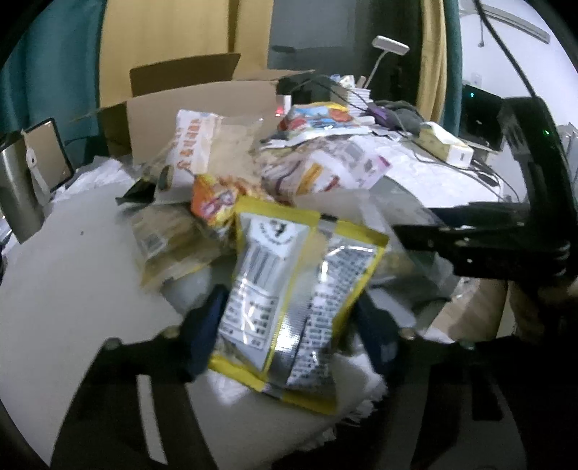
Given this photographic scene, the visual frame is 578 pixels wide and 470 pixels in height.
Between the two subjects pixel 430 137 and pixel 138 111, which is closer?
pixel 138 111

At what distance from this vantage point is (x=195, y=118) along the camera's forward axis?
0.210m

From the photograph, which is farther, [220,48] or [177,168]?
[220,48]

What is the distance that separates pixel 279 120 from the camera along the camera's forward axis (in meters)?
0.366

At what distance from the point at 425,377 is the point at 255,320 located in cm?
7.5

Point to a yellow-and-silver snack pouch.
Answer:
(289, 289)

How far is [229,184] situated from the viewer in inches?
4.98

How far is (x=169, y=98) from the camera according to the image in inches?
9.57

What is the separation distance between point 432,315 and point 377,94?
1.163 m

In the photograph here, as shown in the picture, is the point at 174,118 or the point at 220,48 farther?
the point at 220,48

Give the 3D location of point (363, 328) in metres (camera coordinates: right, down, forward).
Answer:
(0.035, 0.042, 0.089)

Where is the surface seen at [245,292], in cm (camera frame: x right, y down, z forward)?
(-1.9, 2.7, 10.0)

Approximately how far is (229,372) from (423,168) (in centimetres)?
42.9

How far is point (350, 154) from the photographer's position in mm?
187

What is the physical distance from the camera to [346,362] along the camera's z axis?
0.354 ft

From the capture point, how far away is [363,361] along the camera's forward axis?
0.353ft

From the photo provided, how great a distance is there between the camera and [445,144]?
0.349m

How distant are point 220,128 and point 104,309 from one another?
20.5cm
